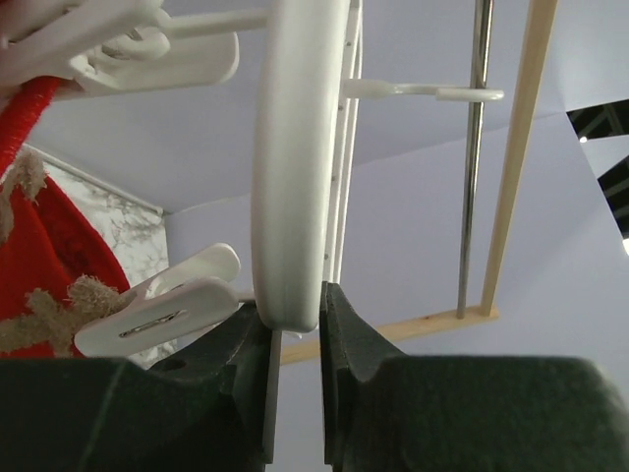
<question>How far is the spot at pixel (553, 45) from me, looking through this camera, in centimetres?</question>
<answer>approx. 61.1 cm</answer>
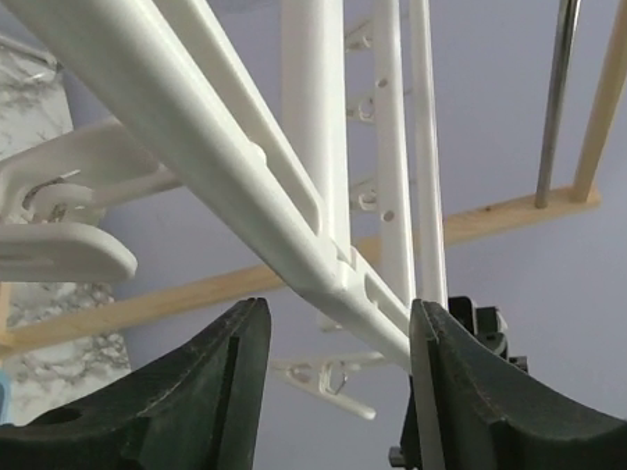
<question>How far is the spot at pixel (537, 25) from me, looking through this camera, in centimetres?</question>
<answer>approx. 70.4 cm</answer>
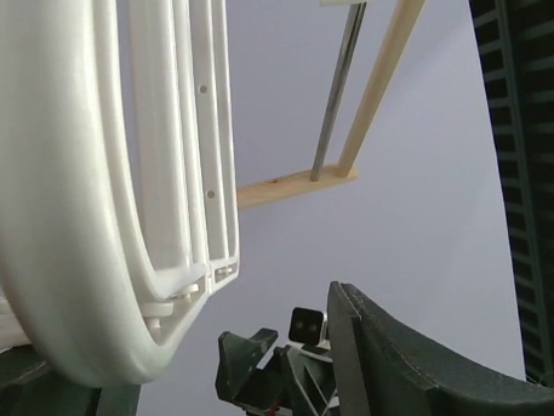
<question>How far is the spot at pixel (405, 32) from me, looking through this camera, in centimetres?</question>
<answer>approx. 30.0 cm</answer>
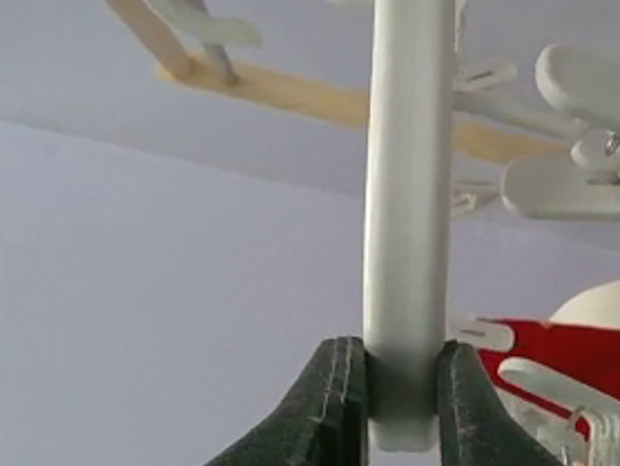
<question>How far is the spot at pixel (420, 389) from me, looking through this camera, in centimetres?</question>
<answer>approx. 14.2 cm</answer>
